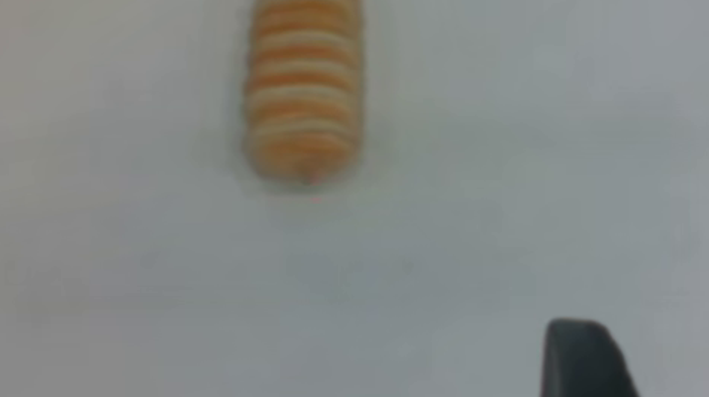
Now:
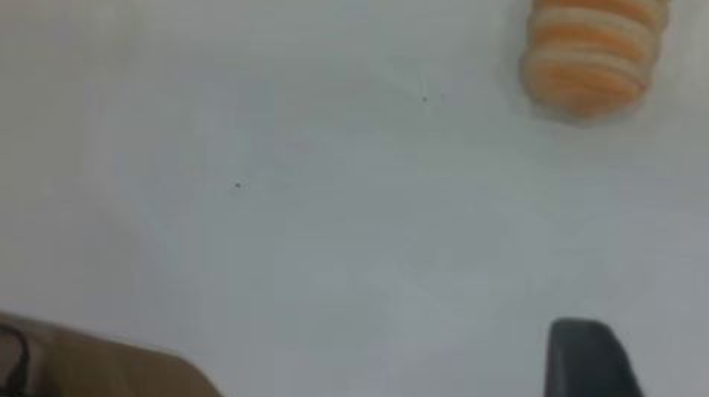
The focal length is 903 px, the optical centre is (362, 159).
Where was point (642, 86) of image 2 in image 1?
[354, 142]
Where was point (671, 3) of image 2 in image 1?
[366, 73]
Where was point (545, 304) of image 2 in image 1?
[314, 358]
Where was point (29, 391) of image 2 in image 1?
out of view
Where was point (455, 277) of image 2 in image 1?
[224, 356]
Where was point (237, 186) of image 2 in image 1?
out of view
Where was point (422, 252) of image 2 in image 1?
[187, 341]
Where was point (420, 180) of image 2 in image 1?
[173, 274]
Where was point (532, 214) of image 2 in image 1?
[285, 279]
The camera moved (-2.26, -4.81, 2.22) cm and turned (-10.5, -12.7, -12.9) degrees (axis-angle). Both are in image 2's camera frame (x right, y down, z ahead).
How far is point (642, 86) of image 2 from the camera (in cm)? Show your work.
In image 1: (354, 142)
Lens distortion: small
Corrected for the turn = (354, 142) rotated by (10.5, 12.7, 12.9) degrees = (581, -6)
Disparity in y = -6 − 86 = -92 px
Pixels from centre = -6 − 159 = -165 px
Depth = (focal length × move down − pixels from centre × move ahead) ÷ disparity = (903 × (-4.81) − (-165) × 2.22) ÷ (-92) = (-4343.43 − (-366.3)) ÷ (-92) = -3977.13 ÷ (-92) = 43.2 cm
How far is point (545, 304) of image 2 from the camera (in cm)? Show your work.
In image 1: (314, 358)
Lens distortion: small
Corrected for the turn = (314, 358) rotated by (10.5, 12.7, 12.9) degrees = (489, 198)
Disparity in y = 198 − 304 = -106 px
Pixels from centre = 198 − 159 = 39 px
Depth = (focal length × move down − pixels from centre × move ahead) ÷ disparity = (903 × (-4.81) − 39 × 2.22) ÷ (-106) = (-4343.43 − 86.58) ÷ (-106) = -4430.01 ÷ (-106) = 41.8 cm
